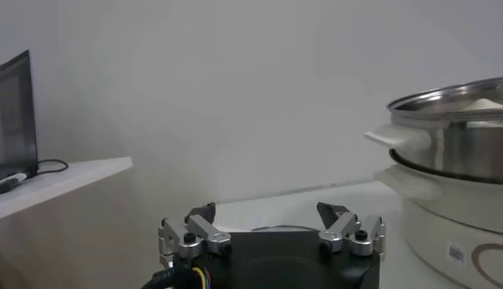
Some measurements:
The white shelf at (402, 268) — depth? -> 14 in
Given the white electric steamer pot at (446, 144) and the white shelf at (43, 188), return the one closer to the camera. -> the white electric steamer pot
